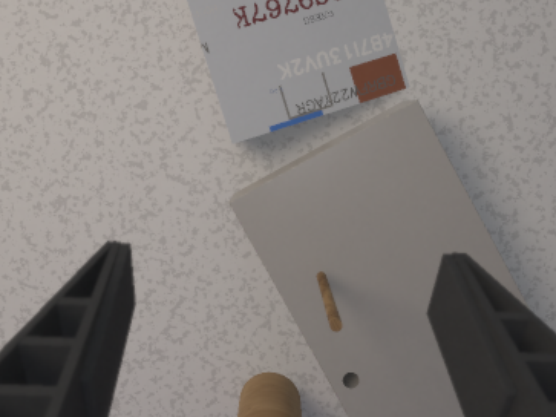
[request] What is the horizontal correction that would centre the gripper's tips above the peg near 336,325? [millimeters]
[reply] 39
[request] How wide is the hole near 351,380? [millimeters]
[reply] 7
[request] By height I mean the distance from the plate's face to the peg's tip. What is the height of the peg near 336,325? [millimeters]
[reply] 59
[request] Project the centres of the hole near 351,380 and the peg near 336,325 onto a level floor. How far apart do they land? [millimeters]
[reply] 48
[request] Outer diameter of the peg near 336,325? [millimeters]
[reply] 4
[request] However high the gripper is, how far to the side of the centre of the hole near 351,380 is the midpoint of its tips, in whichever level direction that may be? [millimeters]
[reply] 86
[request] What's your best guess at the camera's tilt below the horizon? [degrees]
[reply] 81
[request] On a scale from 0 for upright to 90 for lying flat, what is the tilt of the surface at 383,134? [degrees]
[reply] 90
